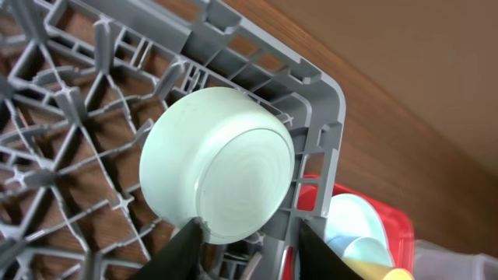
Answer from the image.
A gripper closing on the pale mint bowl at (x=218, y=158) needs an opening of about 10.7 centimetres.
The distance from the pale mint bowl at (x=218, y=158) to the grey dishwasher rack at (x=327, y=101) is 16.5 centimetres.
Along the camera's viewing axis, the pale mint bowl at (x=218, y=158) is 15.2 centimetres out.
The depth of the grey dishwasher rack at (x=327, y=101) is 27.0 centimetres.
